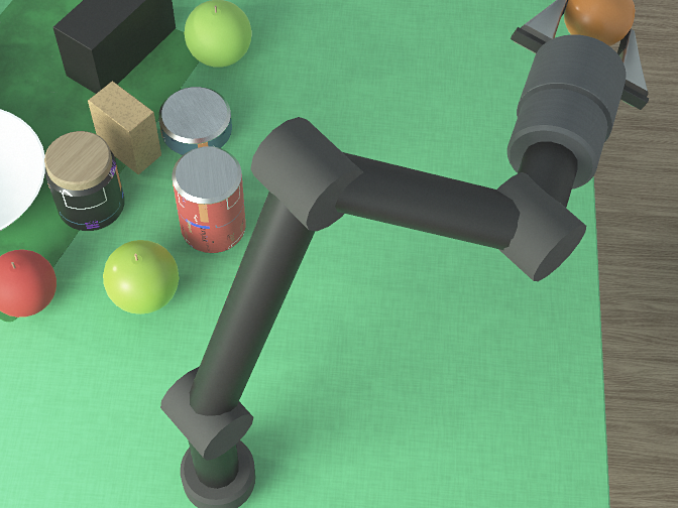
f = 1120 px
Judge whether the spot at (132, 43) lies more than 300 centimeters away from the camera. (Y/N)

N

What's the depth to the jar at (84, 180)? A rough figure will do.

119 centimeters

If you measured from the camera, would the spot at (204, 507) or the spot at (173, 130) be closer?

the spot at (204, 507)

Length of the straight line joining the spot at (132, 43) and the jar at (84, 180)? A rough figure will do.

25 centimeters

Give me the depth of the spot at (355, 148). A rough figure will do.

134 centimeters

How far away from the viewer does the spot at (495, 390) sit? A rough figure will do.

119 centimeters

camera to the spot at (204, 249) distance pls
A rough figure will do.

125 centimeters

Is the spot at (152, 449) out past 170 centimeters from the camera? (Y/N)

N

